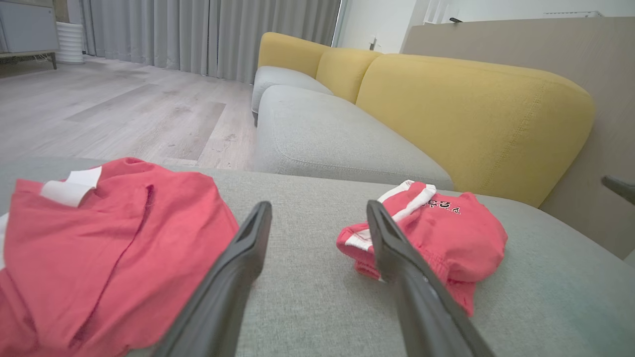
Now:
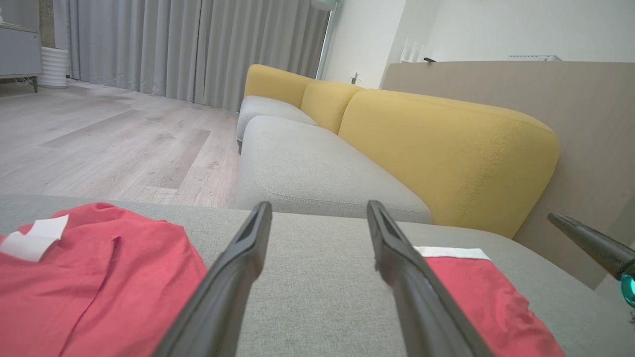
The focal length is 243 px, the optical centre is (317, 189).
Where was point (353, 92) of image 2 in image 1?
[371, 58]
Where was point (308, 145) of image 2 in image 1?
[326, 113]
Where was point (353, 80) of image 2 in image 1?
[371, 46]
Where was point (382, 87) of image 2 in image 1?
[403, 51]
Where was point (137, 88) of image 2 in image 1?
[151, 62]
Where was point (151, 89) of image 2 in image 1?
[165, 63]
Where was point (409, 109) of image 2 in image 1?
[433, 74]
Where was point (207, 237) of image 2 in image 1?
[233, 194]
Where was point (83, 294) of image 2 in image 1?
[122, 236]
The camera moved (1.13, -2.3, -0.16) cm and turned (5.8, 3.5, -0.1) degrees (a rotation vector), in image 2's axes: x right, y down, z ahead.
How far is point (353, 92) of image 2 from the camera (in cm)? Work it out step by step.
Match in image 1: (371, 58)
Lens distortion: small
With the camera's turn undone = (371, 58) rotated by (-5.8, -3.5, 0.1) degrees = (354, 90)
Parallax in y = 90 − 92 = -2 px, too small to triangulate
Estimated depth ≈ 162.0 cm
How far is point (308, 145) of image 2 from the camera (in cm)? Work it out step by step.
Match in image 1: (326, 113)
Lens distortion: small
With the camera's turn undone = (326, 113) rotated by (-5.8, -3.5, 0.1) degrees = (311, 139)
Parallax in y = 139 − 145 = -6 px, too small to triangulate
Estimated depth ≈ 93.5 cm
